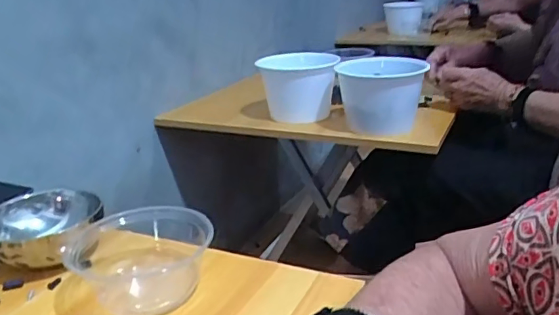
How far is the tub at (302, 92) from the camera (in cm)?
103.2
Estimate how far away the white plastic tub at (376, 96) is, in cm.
92.9
